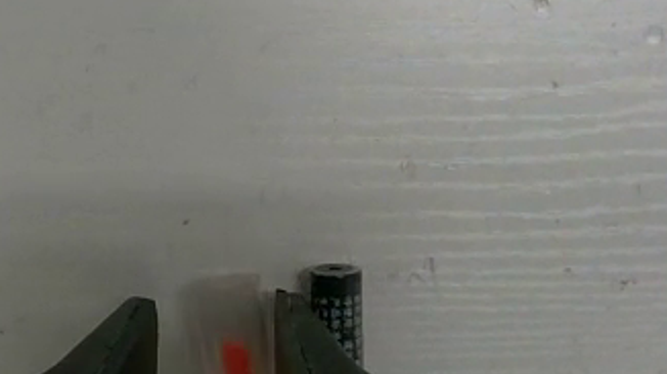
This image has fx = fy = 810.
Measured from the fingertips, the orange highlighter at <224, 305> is 0.2 in away.
